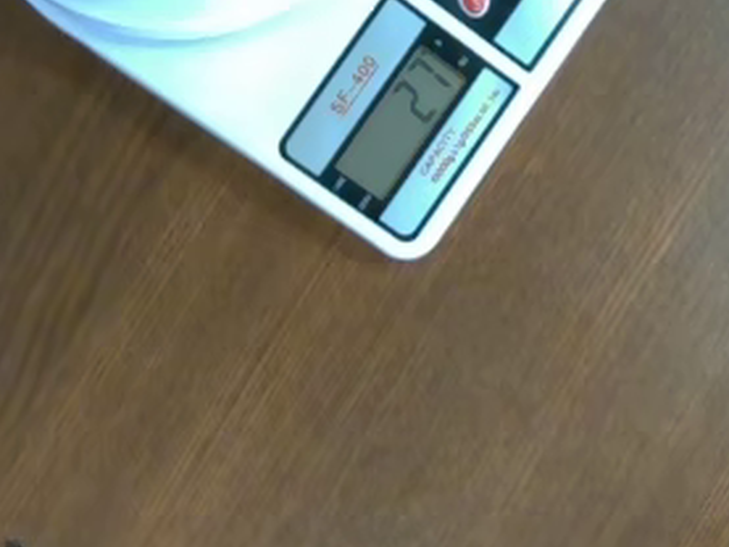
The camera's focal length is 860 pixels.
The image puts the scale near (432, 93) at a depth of 0.296 meters.
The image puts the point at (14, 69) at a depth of 0.326 meters.
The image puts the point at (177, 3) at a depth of 0.283 meters.
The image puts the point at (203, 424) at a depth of 0.312 meters.
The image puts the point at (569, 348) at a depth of 0.305 meters.
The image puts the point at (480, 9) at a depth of 0.297 meters.
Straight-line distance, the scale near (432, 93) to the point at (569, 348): 0.103 meters.
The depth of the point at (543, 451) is 0.303 meters.
